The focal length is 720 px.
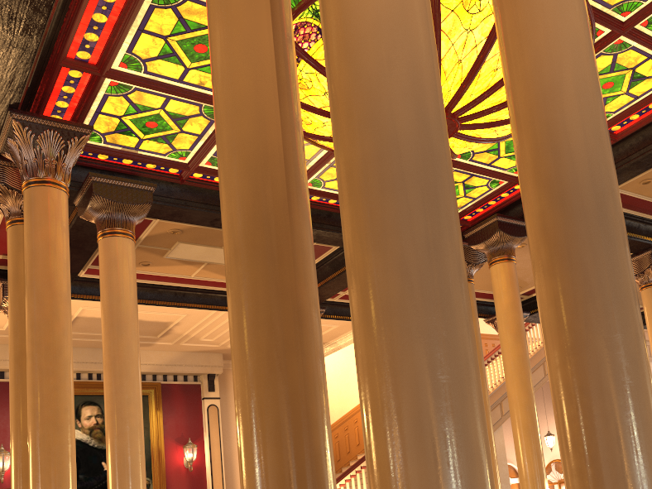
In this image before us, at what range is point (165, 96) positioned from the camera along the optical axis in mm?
7090

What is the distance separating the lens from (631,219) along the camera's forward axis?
1066 centimetres

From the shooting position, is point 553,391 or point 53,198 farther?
point 53,198

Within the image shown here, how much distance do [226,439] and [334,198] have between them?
29.3 feet

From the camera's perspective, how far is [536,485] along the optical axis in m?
8.34

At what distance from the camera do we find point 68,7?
5.97 meters

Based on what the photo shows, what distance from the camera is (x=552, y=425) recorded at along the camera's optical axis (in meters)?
20.4

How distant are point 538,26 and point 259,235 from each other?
1.27m

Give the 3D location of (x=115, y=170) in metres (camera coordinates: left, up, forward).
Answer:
(2.20, 0.74, 8.13)

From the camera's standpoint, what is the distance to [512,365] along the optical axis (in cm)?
895

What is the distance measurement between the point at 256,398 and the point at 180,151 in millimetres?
5766

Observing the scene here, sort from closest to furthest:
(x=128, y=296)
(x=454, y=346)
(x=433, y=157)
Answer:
1. (x=454, y=346)
2. (x=433, y=157)
3. (x=128, y=296)

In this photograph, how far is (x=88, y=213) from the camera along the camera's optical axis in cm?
782

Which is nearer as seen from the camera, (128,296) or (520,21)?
(520,21)

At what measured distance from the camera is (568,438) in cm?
231

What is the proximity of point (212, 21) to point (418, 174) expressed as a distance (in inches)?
59.1

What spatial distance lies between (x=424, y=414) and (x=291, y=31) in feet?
6.47

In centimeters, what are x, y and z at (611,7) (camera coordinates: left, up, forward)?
(-239, 198, 638)

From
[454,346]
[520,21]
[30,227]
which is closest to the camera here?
[454,346]

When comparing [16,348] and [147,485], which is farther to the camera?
[147,485]

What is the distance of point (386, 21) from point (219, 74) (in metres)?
1.03

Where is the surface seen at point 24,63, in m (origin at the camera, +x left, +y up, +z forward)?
(2.27, 1.31, 6.08)

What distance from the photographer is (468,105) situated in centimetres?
653
